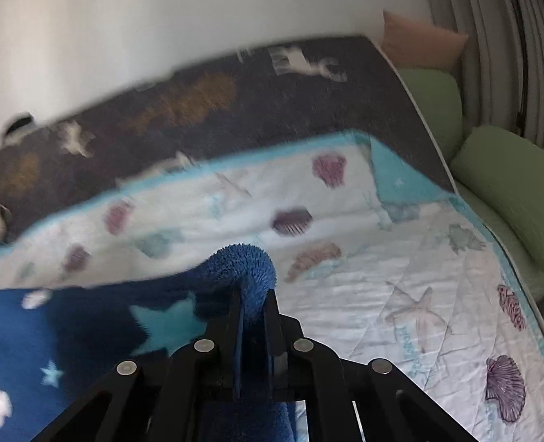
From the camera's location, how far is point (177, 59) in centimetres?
81.1

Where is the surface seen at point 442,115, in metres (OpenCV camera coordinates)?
(0.626, -0.388, 0.707)

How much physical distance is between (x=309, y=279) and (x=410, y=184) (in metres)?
0.394

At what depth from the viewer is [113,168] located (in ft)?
2.244

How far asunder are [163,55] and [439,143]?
1.087 metres

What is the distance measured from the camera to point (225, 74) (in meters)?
0.759

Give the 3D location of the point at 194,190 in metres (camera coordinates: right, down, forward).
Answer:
(-0.181, -0.072, 0.574)

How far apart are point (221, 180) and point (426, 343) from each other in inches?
20.63

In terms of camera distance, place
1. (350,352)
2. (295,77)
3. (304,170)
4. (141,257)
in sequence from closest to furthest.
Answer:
1. (350,352)
2. (141,257)
3. (304,170)
4. (295,77)

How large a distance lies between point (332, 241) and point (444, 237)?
0.745 ft

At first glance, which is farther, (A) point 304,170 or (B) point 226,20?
(B) point 226,20

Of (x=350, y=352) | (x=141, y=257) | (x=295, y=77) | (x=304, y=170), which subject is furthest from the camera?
(x=295, y=77)

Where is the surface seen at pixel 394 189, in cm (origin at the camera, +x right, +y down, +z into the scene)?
(29.3, -7.6, 54.9)

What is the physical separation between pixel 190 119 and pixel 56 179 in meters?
0.608

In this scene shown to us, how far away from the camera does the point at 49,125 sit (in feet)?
2.491

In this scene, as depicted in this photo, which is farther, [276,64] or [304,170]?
[276,64]

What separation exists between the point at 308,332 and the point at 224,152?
1.719 feet

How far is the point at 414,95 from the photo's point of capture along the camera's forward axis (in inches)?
26.96

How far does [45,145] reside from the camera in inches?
29.28

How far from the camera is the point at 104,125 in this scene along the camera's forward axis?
2.490 feet

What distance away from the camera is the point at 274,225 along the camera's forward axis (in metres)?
0.517

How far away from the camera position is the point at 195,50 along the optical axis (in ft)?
2.623
